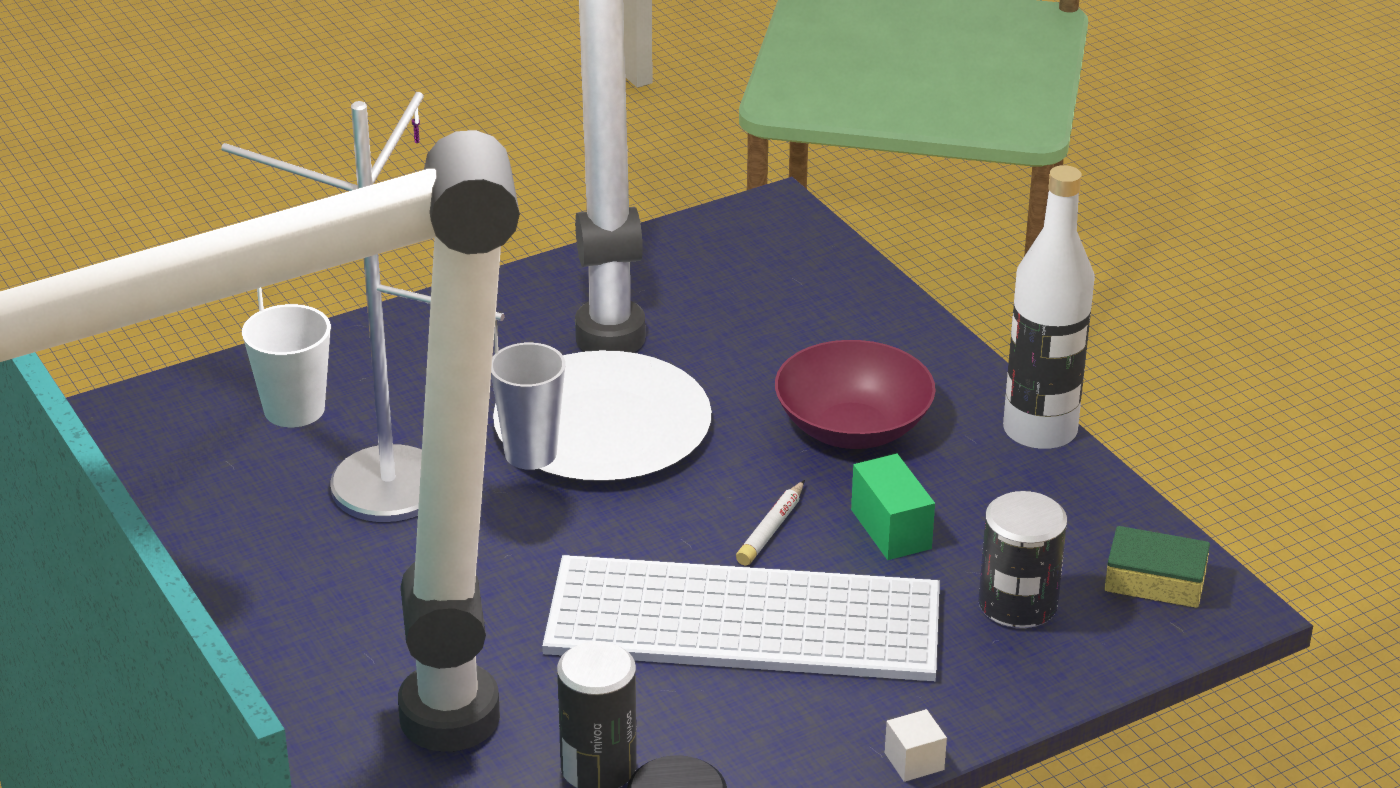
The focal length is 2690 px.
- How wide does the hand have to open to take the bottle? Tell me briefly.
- Somewhere near 0.07 m.
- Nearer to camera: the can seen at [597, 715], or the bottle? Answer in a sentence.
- The can is the nearer one.
